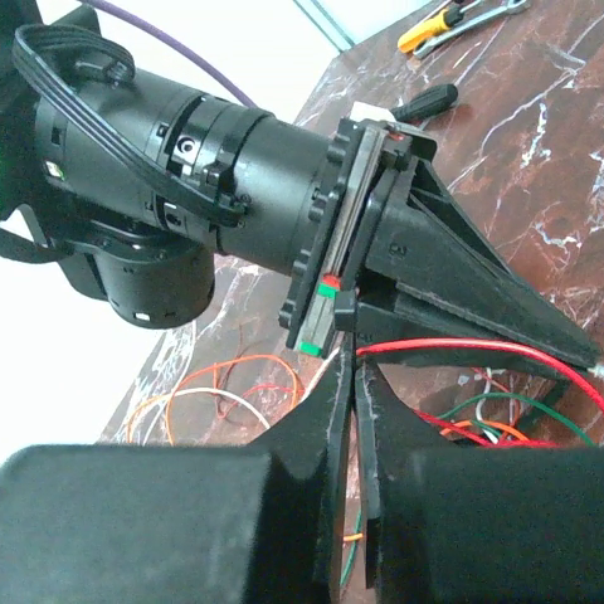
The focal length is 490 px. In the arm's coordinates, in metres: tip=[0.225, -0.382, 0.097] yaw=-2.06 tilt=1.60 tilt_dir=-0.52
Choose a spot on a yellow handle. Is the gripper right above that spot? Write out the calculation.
Yellow handle: at (433, 25)
Spot straight below the gripper: (503, 465)
Offset right in the image ≈ 0.029 m (measured parallel to the ground, though from here the point appears left of the landing spot)
Offset up in the image ≈ 0.438 m
Image right, in the arm's axes = (cos(yaw), sin(yaw)) = (cos(-2.06), sin(-2.06)) = (-0.470, -0.883)
Image up, in the arm's axes = (-sin(yaw), cos(yaw)) = (0.883, -0.470)
Move = offset right · image right + offset up · image up = 0.029 · (-0.470, -0.883) + 0.438 · (0.883, -0.470) = (0.373, -0.231) m
Target = tip + move = (0.225, -0.382) + (0.373, -0.231) = (0.598, -0.613) m
Length of the move = √(0.373² + (-0.231)²) = 0.439 m
Lined up (within 0.02 m)? 0.439 ≥ 0.02, so no
